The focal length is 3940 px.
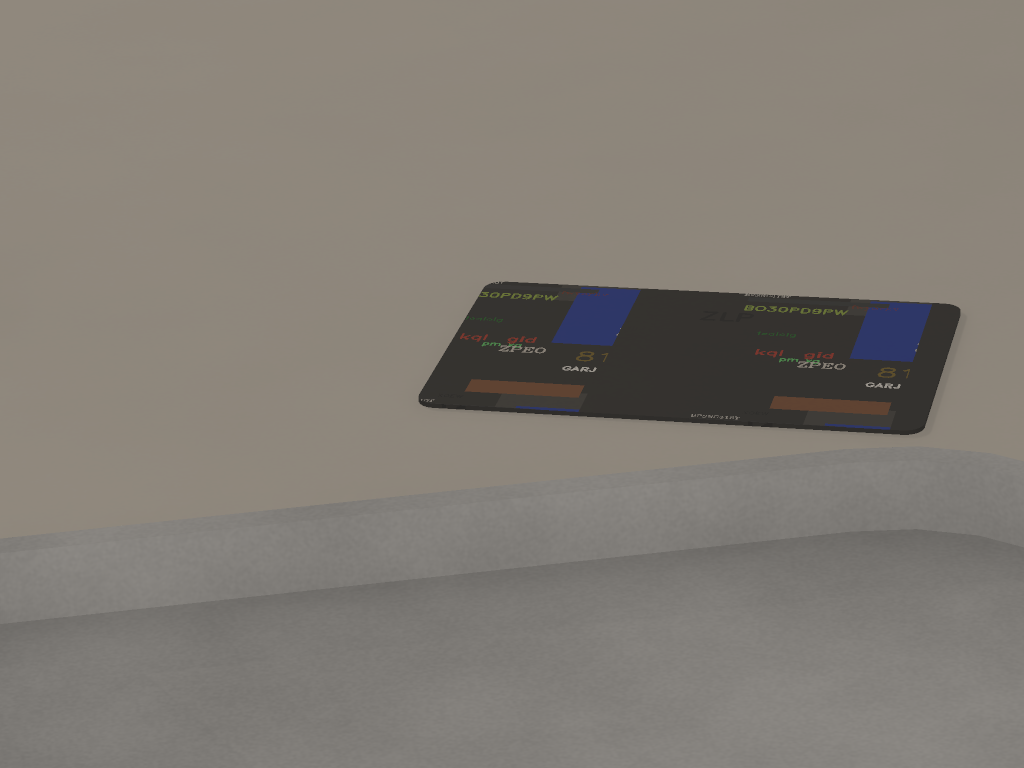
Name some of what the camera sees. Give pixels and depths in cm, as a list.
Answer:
- card [697,357]: 67.8 cm

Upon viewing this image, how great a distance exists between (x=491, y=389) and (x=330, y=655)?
0.101 m

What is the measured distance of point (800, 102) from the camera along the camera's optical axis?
2.607 feet

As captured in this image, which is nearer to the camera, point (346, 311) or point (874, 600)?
point (874, 600)

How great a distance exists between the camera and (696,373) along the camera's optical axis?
671 millimetres

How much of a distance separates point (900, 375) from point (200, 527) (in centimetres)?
13.7

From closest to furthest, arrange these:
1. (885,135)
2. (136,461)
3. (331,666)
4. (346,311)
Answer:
(331,666), (136,461), (346,311), (885,135)

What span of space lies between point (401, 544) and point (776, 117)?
21.7 cm

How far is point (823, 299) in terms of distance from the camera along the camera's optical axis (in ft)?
2.292

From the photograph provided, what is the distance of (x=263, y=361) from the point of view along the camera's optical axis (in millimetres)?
686

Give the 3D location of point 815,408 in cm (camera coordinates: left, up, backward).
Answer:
(-5.1, -0.4, -65.6)

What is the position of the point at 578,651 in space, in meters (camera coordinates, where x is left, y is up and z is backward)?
(-0.010, -0.039, -0.576)

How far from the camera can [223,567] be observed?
0.594 m

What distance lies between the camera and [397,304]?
0.707 meters

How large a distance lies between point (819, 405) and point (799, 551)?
0.194ft

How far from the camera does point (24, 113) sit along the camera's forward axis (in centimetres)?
80.8

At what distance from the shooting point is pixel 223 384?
2.223ft

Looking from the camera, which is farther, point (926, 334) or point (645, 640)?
point (926, 334)
